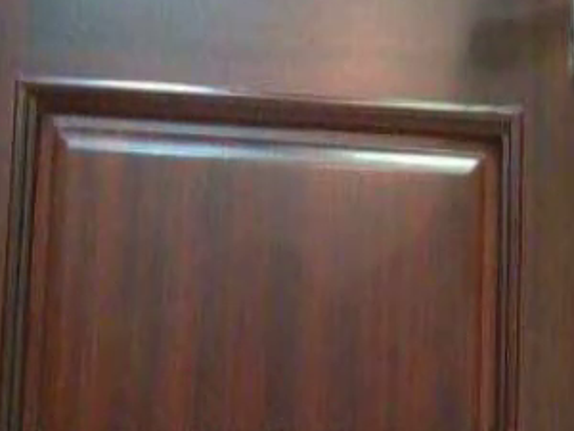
Looking at this photo, what's the depth of pixel (377, 271)?
approximately 542 millimeters

Looking at this photo, what's the depth of pixel (534, 207)?
approximately 540 millimeters

Looking at this photo, what's the depth of pixel (416, 46)?
approximately 566 millimeters

Looking at this photo, what's the depth of pixel (115, 424)?
approximately 537 millimeters

